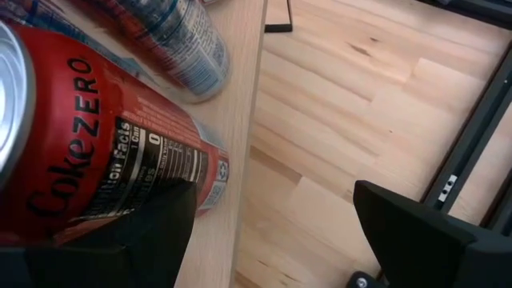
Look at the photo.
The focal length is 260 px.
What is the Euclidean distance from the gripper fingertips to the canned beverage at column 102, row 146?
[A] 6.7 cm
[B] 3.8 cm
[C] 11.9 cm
A
